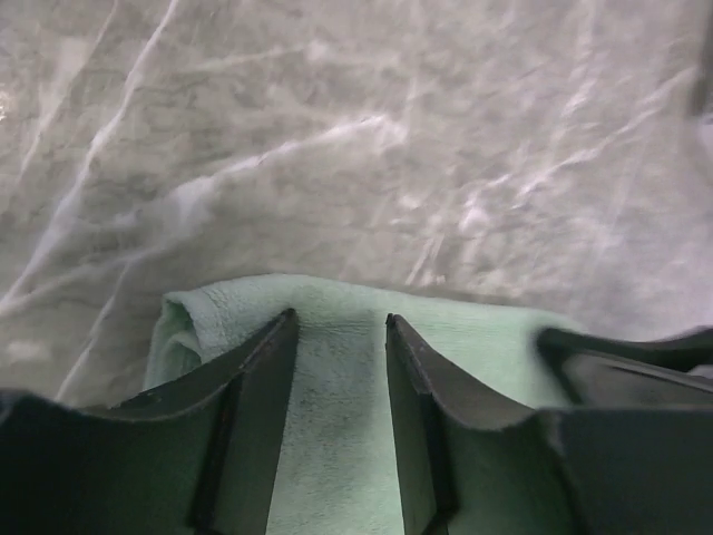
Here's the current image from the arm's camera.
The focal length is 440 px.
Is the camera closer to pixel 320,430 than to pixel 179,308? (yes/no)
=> no
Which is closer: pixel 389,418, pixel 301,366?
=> pixel 301,366
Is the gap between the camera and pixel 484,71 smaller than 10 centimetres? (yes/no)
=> no
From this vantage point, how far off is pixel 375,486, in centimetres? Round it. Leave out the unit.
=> 19
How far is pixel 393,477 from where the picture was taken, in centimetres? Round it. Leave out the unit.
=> 19
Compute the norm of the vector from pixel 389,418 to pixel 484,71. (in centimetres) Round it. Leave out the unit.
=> 16
